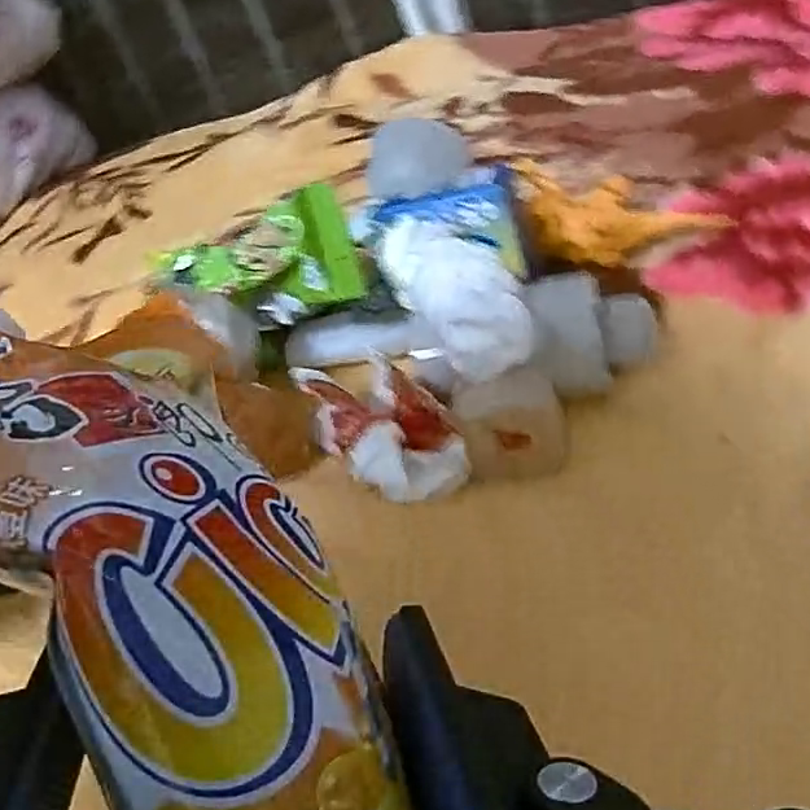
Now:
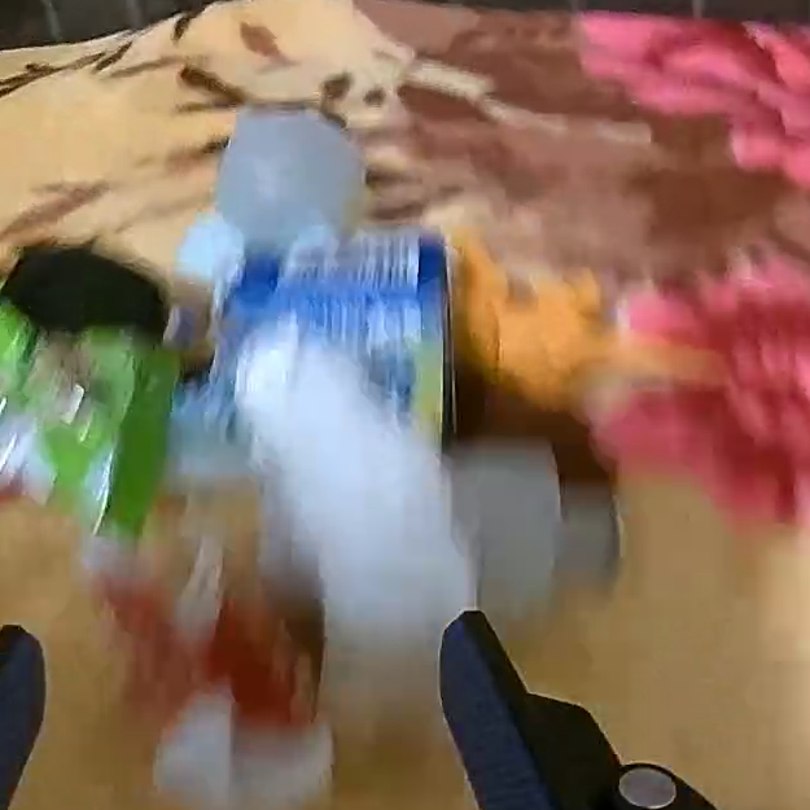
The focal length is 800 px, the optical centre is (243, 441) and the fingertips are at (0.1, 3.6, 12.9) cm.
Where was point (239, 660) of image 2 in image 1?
[402, 413]
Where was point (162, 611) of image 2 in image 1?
[350, 393]
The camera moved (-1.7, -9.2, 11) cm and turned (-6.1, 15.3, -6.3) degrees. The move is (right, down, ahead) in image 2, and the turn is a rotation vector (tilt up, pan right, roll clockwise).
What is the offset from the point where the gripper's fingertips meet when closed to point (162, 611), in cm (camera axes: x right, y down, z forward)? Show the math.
Match in image 1: (350, 393)
Lens distortion: small
With the camera's turn undone = (350, 393) rotated by (6.1, -15.3, 6.3) degrees = (145, 307)
Shift in y = 307 - 611 = -304 px
Pixels from centre = 307 - 441 = -134 px
Depth = (focal length * move down - pixels from centre * move ahead) / shift = (800 * (-9.2) - (-134) * 11) / (-304) = (-7360 - (-1474)) / (-304) = -5886 / (-304) = 19.4 cm
Right of the camera = (x - centre x) * depth / focal length = (162 - 243) * 19.4 / 800 = -2.0 cm
Down from the camera = (y - centre y) * depth / focal length = (611 - 441) * 19.4 / 800 = 4.1 cm
From the fingertips = (right, down, depth) - fingertips = (-2.0, 4.1, 19.4) - (0.1, 3.6, 12.9) = (-2.1, 0.5, 6.5) cm
Between the fingers? no
